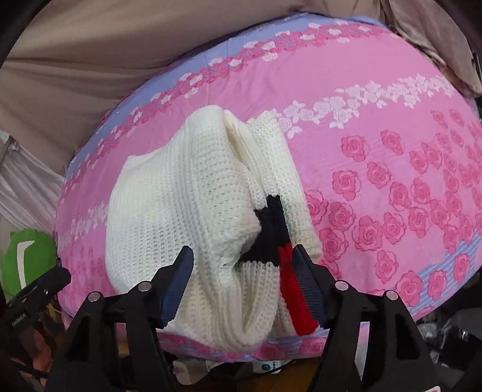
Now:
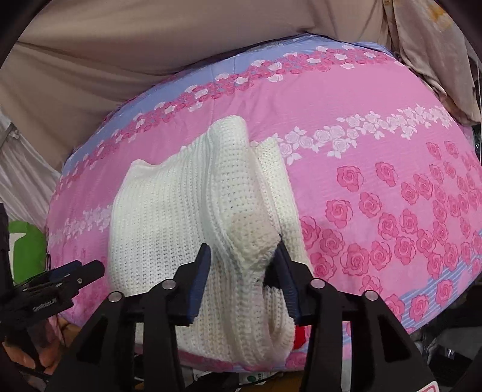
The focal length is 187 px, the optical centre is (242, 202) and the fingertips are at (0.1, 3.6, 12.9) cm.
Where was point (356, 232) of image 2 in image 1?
[366, 204]
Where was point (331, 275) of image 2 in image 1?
[343, 252]
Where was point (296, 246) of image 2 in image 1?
[301, 221]
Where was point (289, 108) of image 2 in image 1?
[286, 84]
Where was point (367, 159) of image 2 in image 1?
[371, 128]
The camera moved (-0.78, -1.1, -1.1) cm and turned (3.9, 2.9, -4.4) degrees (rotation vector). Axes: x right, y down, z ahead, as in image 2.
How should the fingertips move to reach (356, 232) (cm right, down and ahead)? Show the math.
Same point in image 1: (366, 204)
Lens distortion: too large to triangulate
Depth ~ 17.9 cm
Right of the camera ~ 12.7 cm
Down from the camera ~ 3.3 cm
Offset = (right, down, depth) - fingertips = (12.7, 3.3, 17.9) - (0.1, 3.6, 12.9) = (12.6, -0.3, 5.0) cm
Between the fingers? no
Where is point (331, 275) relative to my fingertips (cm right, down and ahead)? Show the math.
Same point in image 1: (343, 252)
Lens distortion: too large to triangulate
Depth ~ 16.9 cm
Right of the camera ~ 9.3 cm
Down from the camera ~ 7.6 cm
Offset = (right, down, depth) - fingertips = (9.3, 7.6, 16.9) - (0.1, 3.6, 12.9) = (9.2, 4.0, 4.0) cm
Between the fingers? no
